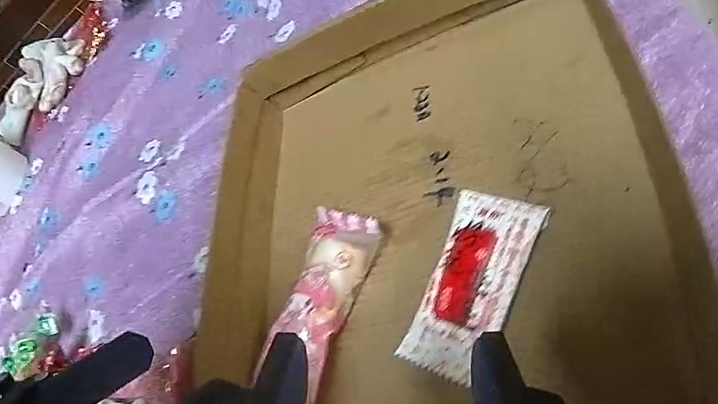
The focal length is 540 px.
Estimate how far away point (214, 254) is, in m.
0.261
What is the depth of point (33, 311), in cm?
40.9
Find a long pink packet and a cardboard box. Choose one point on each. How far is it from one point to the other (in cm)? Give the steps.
Long pink packet: at (342, 247), depth ≈ 23.7 cm
Cardboard box: at (493, 73), depth ≈ 25.5 cm
Difference in the image plane ≈ 10.9 cm
Depth difference = 25.5 − 23.7 = 1.8 cm
Total distance = √(difference in the image plane² + depth difference²) = √(10.9² + 1.8²) = 11.0 cm
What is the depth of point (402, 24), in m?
0.281
